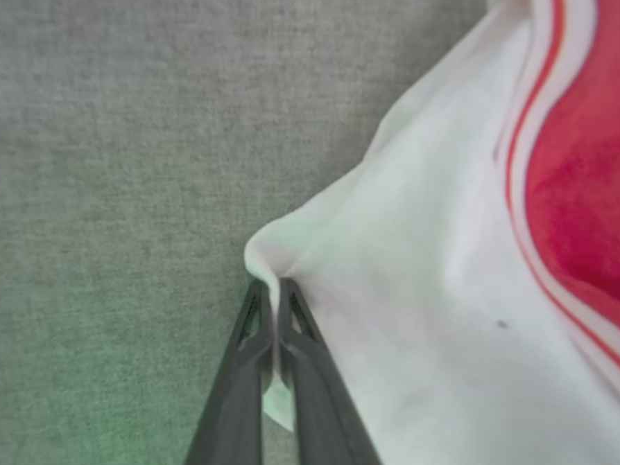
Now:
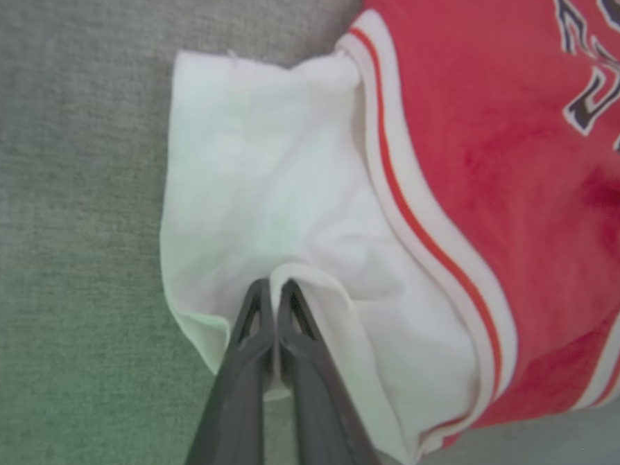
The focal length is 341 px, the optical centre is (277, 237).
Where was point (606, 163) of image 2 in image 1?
out of view
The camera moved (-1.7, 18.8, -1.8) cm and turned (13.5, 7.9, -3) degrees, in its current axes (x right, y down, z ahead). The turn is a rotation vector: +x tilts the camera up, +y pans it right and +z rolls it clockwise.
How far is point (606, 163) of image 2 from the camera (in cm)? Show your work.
Match in image 1: out of view, so can't triangulate
Depth by eye ≈ 13.7 cm
